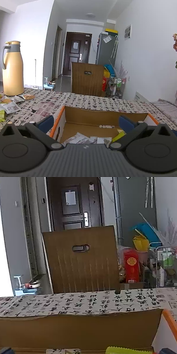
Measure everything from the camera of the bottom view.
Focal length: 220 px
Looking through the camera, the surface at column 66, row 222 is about 15 feet away.
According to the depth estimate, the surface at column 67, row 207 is 15 feet from the camera.
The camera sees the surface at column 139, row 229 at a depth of 9 feet.
